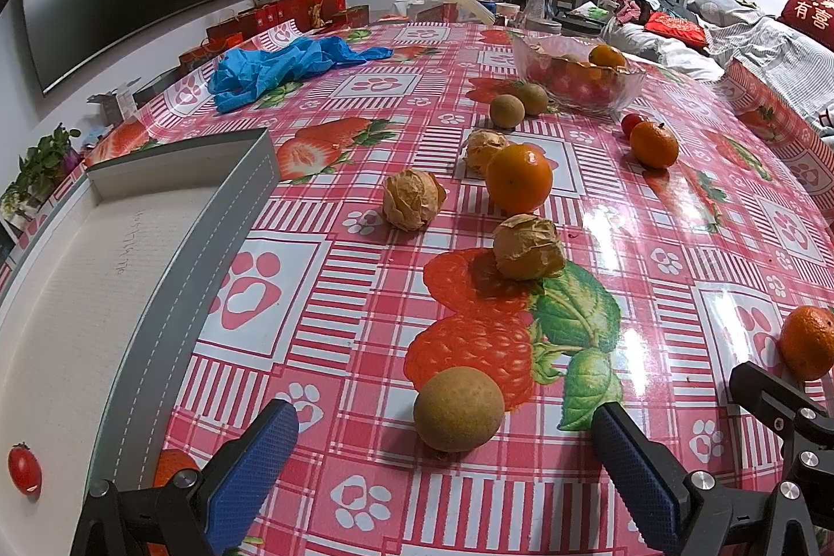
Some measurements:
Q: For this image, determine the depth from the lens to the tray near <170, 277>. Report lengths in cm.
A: 10.7 centimeters
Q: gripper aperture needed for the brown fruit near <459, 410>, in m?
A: 0.027 meters
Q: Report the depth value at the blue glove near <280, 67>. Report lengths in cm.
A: 28.4 centimeters
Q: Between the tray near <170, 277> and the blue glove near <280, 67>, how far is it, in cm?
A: 30.3 centimeters
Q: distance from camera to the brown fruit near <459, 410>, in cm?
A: 9.6 centimeters
